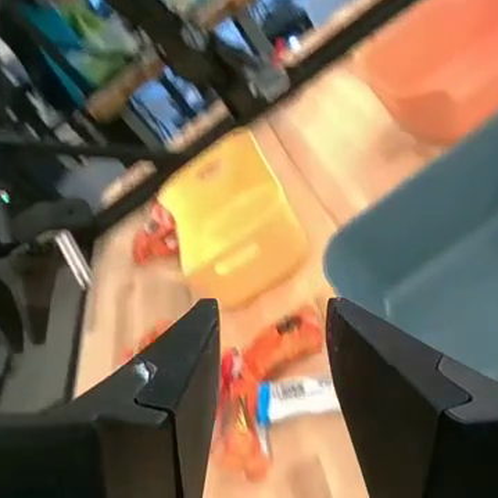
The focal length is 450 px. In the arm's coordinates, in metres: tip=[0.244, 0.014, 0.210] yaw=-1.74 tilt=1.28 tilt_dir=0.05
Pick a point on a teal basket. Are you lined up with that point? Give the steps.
Teal basket: at (494, 262)
Where the gripper would land, going straight down: below the image
Offset right in the image ≈ 0.061 m
Offset up in the image ≈ 0.170 m
Image right, in the arm's axes = (cos(yaw), sin(yaw)) = (cos(-1.74), sin(-1.74)) = (-0.168, -0.986)
Image up, in the arm's axes = (-sin(yaw), cos(yaw)) = (0.986, -0.168)
Move = offset right × image right + offset up × image up = 0.061 × (-0.168, -0.986) + 0.170 × (0.986, -0.168) = (0.157, -0.089) m
Goal = tip + move = (0.244, 0.014) + (0.157, -0.089) = (0.401, -0.075) m
Length of the move = √(0.157² + (-0.089)²) = 0.180 m
Lined up (within 0.02 m)? 0.180 ≥ 0.02, so no
